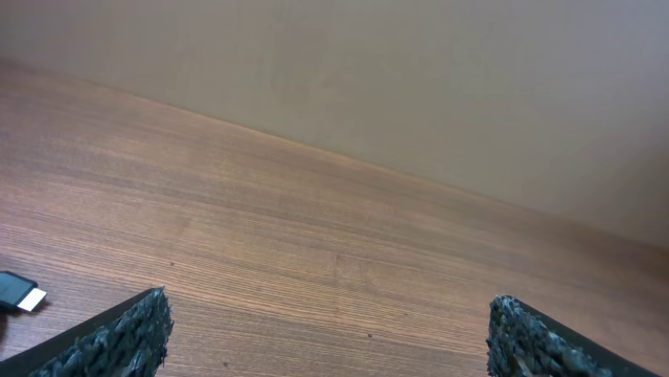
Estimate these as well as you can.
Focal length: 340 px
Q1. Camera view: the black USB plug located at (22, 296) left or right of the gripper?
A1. Compared with the jaws, the black USB plug located at (22, 296) is off to the left.

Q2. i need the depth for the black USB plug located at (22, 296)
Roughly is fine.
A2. The camera depth at the black USB plug located at (22, 296) is 23 cm.

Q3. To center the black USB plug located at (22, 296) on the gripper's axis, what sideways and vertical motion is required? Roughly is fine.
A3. The alignment correction needed for the black USB plug located at (22, 296) in the gripper's frame is 22 cm to the left and 10 cm down.

